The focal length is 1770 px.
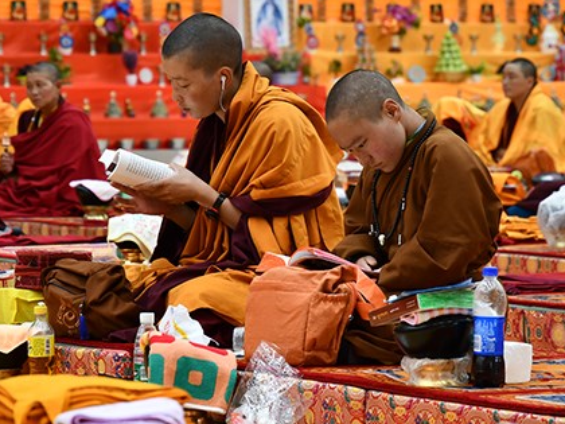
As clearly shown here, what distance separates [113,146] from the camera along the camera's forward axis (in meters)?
14.8

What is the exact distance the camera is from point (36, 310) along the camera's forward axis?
593 centimetres

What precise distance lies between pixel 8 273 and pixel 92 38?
9.06 meters

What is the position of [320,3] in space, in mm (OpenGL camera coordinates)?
(389, 2115, -17947)

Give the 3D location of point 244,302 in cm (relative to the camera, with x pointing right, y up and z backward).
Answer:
(-13, -30, -589)

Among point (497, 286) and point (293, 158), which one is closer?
point (497, 286)

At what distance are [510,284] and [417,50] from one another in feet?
30.5

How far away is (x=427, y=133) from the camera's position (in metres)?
5.56

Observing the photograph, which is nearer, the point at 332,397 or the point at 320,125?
the point at 332,397

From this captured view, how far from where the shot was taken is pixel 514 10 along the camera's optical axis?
61.7ft

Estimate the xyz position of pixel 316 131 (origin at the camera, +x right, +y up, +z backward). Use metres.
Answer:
(0.12, 0.29, -6.42)

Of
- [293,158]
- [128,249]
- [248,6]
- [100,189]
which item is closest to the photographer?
[293,158]

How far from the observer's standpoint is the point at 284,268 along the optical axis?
5590 millimetres

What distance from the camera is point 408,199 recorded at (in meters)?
5.56

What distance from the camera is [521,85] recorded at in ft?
40.5

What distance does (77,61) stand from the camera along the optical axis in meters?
15.7

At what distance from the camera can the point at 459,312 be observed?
503 cm

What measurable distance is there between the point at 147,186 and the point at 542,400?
6.31ft

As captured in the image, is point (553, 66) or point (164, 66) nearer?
point (164, 66)

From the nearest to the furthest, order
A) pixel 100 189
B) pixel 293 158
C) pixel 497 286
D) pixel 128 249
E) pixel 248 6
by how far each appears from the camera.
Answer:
pixel 497 286 < pixel 293 158 < pixel 128 249 < pixel 100 189 < pixel 248 6

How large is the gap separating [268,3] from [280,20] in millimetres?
206

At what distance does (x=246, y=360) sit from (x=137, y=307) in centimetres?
78

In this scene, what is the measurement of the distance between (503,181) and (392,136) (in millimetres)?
5773
